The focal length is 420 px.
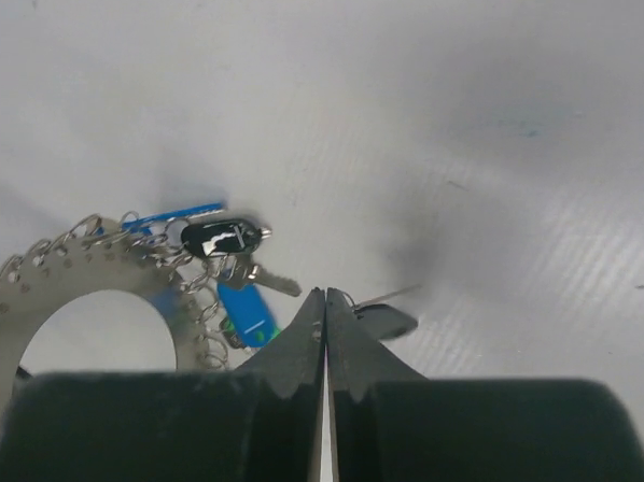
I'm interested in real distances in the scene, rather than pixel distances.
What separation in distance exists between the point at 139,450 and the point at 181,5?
0.859 ft

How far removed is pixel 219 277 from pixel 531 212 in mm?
168

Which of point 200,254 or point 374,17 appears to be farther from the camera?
point 200,254

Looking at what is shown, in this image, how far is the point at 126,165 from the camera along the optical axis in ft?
0.882

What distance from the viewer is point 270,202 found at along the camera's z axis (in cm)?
23.1

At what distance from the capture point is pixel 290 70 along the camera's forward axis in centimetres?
21.6

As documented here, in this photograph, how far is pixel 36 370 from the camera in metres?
0.340

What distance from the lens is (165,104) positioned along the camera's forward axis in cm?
25.0

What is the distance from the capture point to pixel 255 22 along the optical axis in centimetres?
22.0

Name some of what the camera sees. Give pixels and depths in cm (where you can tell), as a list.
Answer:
- keyring (65, 271)
- black key (223, 238): 23.2 cm
- blue key (248, 310): 23.9 cm

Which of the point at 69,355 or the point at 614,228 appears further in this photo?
the point at 69,355

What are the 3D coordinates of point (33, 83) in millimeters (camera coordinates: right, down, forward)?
(-198, -109, 292)

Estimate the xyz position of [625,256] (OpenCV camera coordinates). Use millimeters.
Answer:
(124, 6, 168)

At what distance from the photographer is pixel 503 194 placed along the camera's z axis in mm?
184

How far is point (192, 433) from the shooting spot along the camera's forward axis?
3.1 centimetres

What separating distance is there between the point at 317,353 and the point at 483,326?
131mm

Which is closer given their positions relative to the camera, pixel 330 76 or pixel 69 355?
pixel 330 76

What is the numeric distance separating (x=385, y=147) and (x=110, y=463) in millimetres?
188
